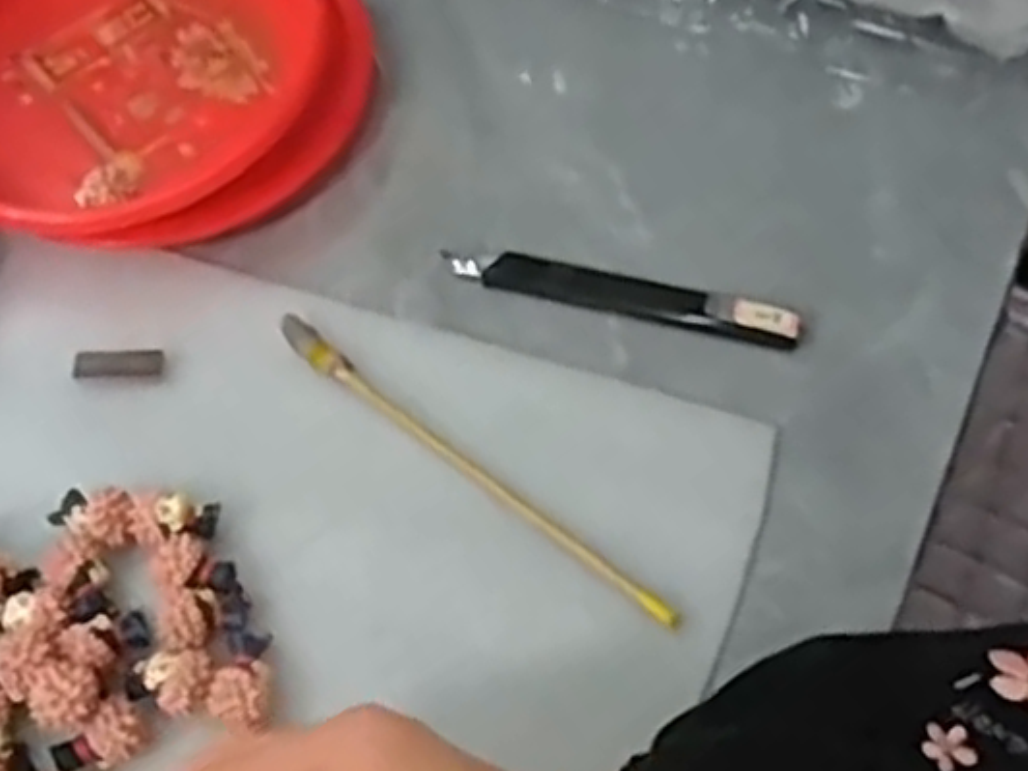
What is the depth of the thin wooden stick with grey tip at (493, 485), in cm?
43.4
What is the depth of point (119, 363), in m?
0.465
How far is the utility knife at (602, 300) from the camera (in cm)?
46.8
